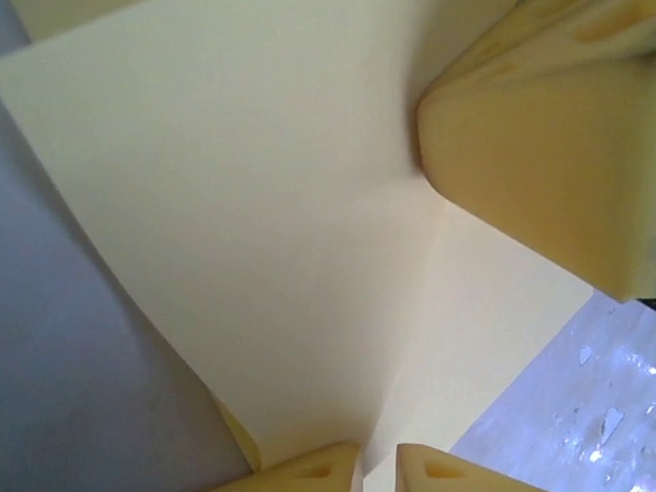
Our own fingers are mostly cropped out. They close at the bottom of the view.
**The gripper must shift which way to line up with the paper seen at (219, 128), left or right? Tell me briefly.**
Hmm, left.

